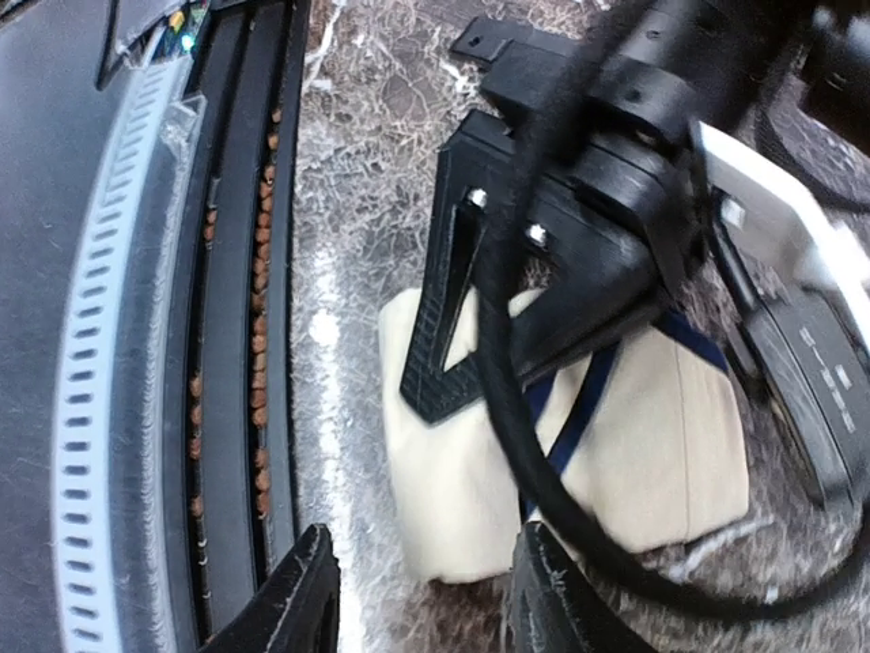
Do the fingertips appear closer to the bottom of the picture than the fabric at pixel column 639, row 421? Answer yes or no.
yes
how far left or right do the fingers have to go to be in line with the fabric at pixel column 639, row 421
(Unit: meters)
right 0.072
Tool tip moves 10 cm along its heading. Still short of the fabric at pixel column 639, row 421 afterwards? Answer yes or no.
no
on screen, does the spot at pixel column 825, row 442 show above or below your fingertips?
above
